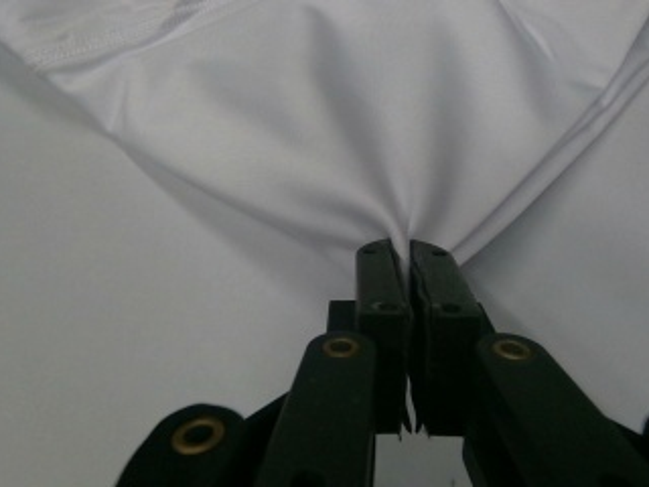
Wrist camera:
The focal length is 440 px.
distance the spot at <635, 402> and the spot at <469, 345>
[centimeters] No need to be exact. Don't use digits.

seven centimetres

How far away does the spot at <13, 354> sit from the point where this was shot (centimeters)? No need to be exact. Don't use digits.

thirteen centimetres

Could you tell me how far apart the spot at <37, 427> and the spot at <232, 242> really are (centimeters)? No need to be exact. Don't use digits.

seven centimetres

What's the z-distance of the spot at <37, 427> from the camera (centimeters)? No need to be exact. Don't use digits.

thirteen centimetres

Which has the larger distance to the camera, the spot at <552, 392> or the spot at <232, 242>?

the spot at <232, 242>

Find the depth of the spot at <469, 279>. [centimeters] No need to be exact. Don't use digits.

twelve centimetres

